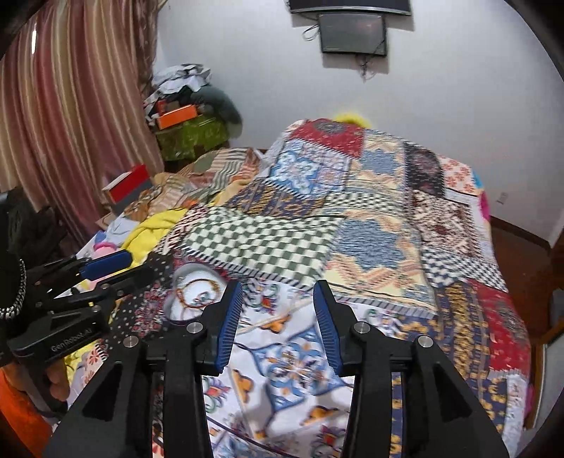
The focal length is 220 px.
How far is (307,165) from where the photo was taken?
23.52 inches

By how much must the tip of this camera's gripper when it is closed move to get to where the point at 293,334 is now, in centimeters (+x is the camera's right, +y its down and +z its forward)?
(2.2, 8.6, 11.2)

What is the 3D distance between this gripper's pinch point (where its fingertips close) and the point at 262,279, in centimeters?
17.0

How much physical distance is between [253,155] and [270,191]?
1.759 feet

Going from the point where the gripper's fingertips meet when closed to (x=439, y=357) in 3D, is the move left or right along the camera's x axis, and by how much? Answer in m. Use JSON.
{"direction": "right", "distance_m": 0.058}

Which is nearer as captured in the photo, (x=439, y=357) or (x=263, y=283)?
(x=439, y=357)

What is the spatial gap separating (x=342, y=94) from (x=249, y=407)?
150.8 centimetres

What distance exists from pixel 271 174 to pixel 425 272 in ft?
1.457

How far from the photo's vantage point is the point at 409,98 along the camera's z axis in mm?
940

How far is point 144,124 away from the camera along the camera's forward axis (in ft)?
4.536

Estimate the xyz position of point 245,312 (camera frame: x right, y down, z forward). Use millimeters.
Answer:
(-40, 108, 279)

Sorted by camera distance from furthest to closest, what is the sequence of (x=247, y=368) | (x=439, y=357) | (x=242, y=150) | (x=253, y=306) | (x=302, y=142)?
(x=242, y=150) > (x=302, y=142) > (x=253, y=306) > (x=247, y=368) > (x=439, y=357)

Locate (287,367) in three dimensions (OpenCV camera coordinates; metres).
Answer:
(0.014, 0.157, 0.219)

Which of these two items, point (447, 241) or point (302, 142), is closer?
point (447, 241)

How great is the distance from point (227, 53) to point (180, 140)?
783 mm

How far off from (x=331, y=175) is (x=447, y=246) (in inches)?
14.50

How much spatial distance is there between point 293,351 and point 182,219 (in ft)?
1.189

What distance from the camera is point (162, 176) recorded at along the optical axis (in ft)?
3.080

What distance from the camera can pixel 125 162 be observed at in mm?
1406

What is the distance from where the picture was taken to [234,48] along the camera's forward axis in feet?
3.797

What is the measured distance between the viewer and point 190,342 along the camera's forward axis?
6.8cm

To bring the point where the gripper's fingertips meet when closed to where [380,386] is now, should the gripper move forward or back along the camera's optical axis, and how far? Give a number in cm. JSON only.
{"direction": "back", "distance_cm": 8.2}

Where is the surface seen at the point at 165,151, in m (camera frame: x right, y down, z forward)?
(-0.900, -0.669, 1.535)

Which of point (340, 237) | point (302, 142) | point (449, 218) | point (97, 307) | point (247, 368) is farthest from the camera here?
point (302, 142)

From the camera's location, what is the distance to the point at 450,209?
18.21 inches

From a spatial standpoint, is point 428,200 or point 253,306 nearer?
point 253,306

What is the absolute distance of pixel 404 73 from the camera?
844 mm
